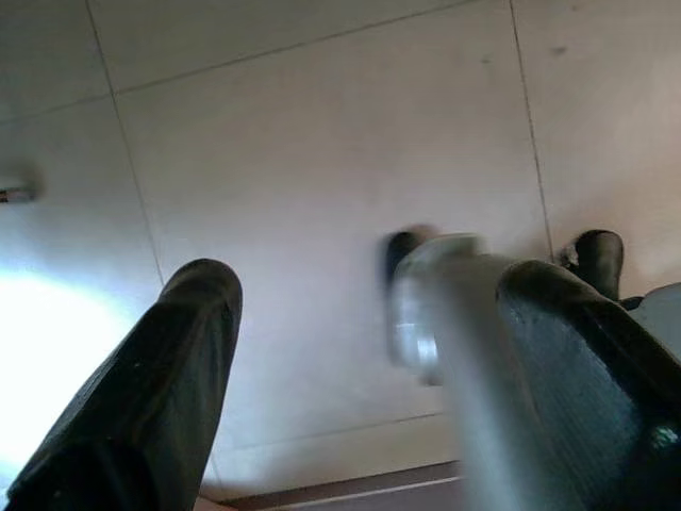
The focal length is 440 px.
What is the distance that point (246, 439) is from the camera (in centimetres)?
75.4

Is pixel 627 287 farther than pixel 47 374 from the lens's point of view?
No

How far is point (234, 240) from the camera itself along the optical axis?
0.689 meters

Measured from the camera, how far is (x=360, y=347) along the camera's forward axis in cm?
69.3

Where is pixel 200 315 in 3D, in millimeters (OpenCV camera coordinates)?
(-24, 10, 74)

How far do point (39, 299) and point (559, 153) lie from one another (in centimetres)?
87.4

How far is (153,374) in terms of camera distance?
0.060m

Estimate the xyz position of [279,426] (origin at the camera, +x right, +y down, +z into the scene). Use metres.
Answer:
(-0.110, 0.291, 0.739)

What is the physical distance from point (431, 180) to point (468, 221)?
0.083 m

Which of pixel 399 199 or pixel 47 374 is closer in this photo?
pixel 399 199

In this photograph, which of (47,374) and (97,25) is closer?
(97,25)

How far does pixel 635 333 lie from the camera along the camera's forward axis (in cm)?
6.6

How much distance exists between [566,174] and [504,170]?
0.087 metres

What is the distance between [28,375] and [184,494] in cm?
92.5

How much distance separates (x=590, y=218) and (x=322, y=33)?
1.539 ft

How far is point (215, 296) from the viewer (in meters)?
0.083

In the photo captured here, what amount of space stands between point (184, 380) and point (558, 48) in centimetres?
68.9

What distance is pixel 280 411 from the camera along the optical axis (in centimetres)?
73.4

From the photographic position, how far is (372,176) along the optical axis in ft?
2.117

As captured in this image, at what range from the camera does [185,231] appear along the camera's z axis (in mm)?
697

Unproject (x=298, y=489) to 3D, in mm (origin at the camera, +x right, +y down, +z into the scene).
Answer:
(-79, 408, 756)
